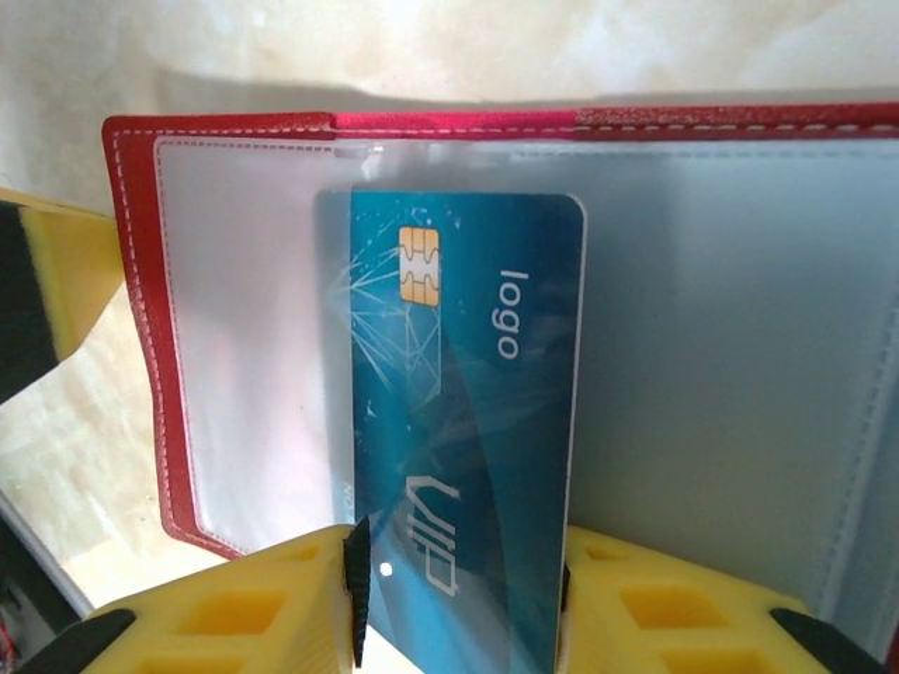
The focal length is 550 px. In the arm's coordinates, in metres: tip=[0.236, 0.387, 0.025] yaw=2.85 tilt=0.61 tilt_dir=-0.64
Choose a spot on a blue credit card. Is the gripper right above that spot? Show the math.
Blue credit card: at (464, 423)
Going straight down, the gripper lands at: (453, 551)
Offset right in the picture ~ 0.006 m
Offset up in the picture ~ 0.027 m
Picture right, in the arm's axes = (cos(yaw), sin(yaw)) = (cos(2.85), sin(2.85)) = (-0.958, 0.287)
Picture up, in the arm's axes = (-sin(yaw), cos(yaw)) = (-0.287, -0.958)
Move = offset right * picture right + offset up * picture up = 0.006 * (-0.958, 0.287) + 0.027 * (-0.287, -0.958) = (-0.013, -0.024) m
Goal = tip + move = (0.236, 0.387) + (-0.013, -0.024) = (0.223, 0.363) m
Distance to move = sqrt((-0.013)**2 + (-0.024)**2) = 0.027 m
Lined up (within 0.02 m)? 0.027 >= 0.02, so no
